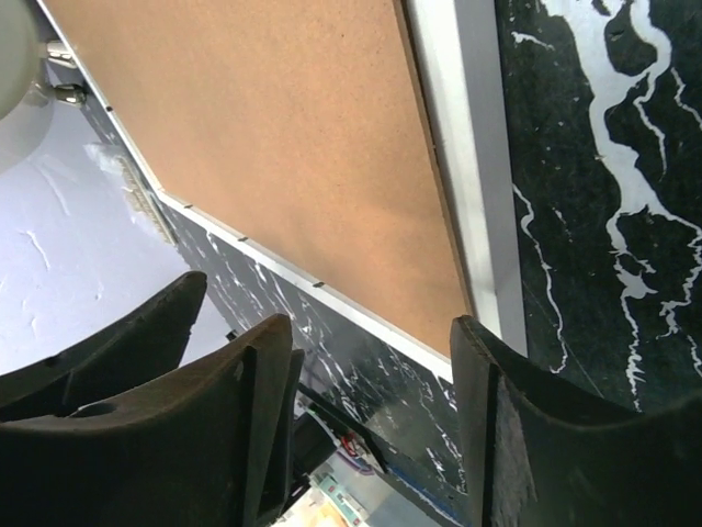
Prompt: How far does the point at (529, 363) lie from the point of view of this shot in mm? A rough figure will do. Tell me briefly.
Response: The depth is 98mm.

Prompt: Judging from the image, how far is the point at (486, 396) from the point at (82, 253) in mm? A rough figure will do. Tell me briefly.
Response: Straight line: 737mm.

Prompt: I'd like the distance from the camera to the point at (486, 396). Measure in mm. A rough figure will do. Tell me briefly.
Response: Maybe 84mm.

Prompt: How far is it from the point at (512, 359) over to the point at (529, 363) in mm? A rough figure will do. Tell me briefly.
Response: Straight line: 3mm.

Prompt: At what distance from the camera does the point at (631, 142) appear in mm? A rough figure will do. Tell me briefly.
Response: It's roughly 106mm from the lens.

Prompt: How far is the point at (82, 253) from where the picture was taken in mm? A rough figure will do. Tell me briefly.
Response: Roughly 702mm.

